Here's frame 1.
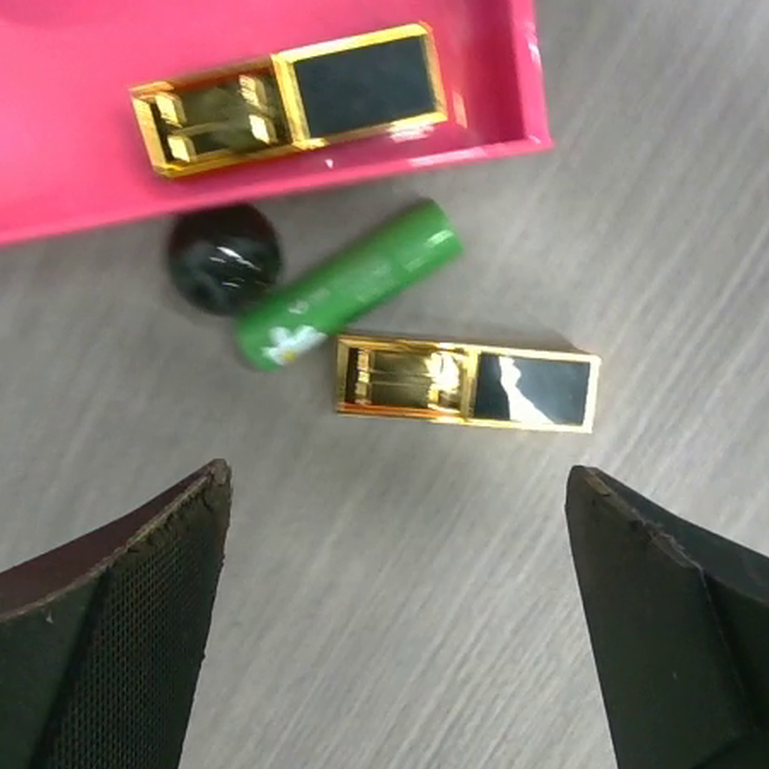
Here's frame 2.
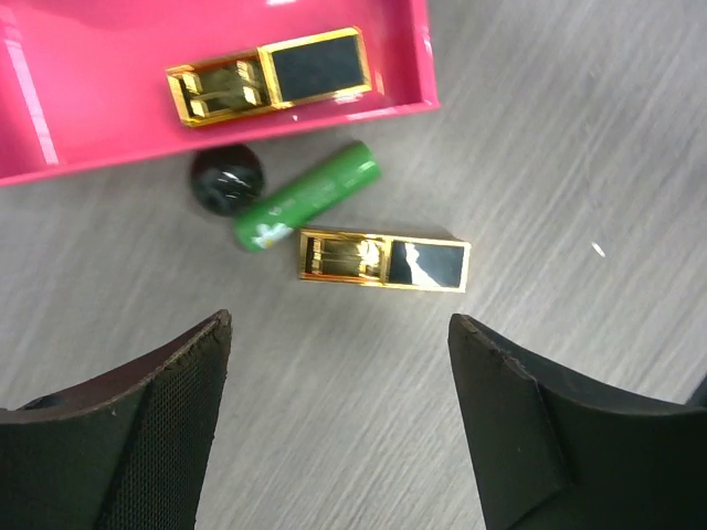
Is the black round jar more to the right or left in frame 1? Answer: left
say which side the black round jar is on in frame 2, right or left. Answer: left
